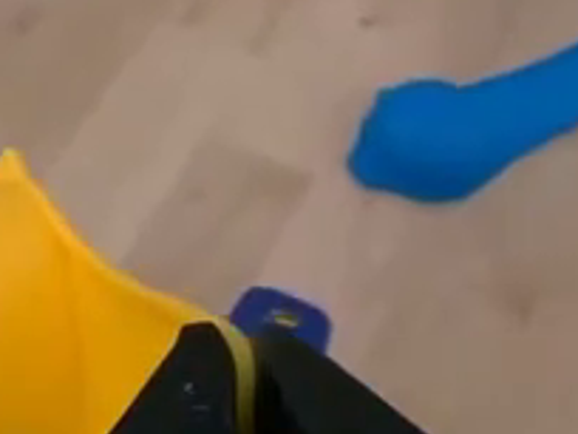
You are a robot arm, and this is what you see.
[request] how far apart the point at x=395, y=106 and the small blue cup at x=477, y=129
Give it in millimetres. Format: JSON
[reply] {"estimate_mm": 32}
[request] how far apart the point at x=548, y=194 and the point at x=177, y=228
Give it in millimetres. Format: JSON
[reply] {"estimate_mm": 148}
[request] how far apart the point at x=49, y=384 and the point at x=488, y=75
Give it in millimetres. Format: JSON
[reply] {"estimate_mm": 311}
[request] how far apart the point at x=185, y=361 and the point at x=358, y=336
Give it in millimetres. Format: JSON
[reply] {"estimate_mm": 242}
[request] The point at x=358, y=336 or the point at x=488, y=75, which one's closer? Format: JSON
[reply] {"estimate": "point at x=358, y=336"}
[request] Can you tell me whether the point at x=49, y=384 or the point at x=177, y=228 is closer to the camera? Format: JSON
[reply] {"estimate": "point at x=49, y=384"}
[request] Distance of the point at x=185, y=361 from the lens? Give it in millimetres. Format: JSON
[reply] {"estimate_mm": 93}
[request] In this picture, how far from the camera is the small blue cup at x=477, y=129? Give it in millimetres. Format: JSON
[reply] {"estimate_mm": 370}
